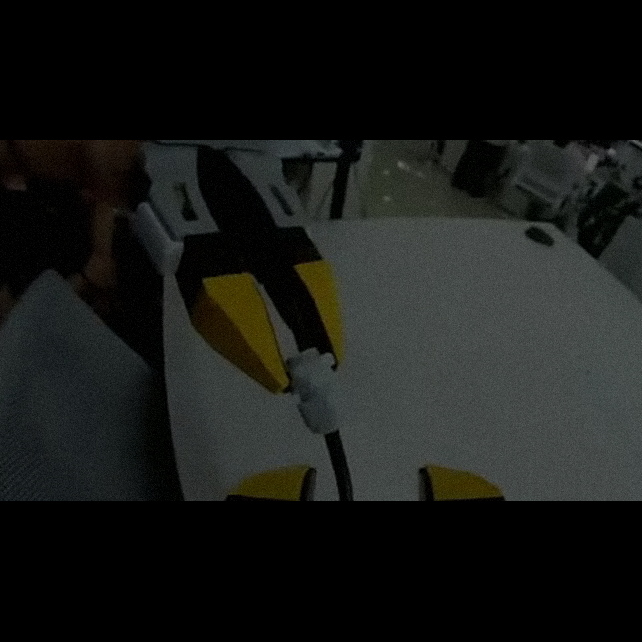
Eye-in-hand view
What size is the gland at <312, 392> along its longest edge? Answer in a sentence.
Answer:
Measured along its longest side, the gland at <312, 392> is about 3.4 cm.
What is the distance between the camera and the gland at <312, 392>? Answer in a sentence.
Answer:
In this image, the depth of the gland at <312, 392> is roughly 11.9 cm.
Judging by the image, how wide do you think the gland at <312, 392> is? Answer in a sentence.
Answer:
The real-world width of the gland at <312, 392> is close to 1.6 cm.
